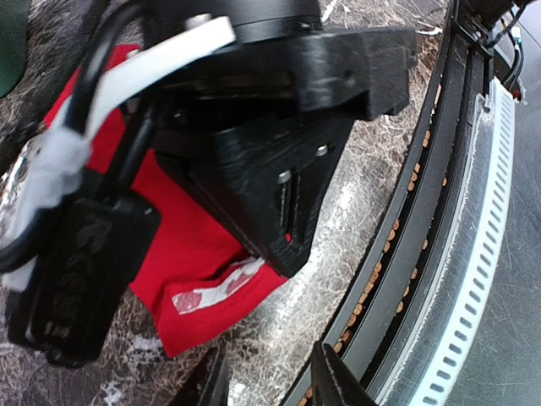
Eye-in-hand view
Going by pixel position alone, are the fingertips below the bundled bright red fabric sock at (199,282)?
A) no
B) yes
B
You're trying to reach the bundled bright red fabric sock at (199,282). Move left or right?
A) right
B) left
B
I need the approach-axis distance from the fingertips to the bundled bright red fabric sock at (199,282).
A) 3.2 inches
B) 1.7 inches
B
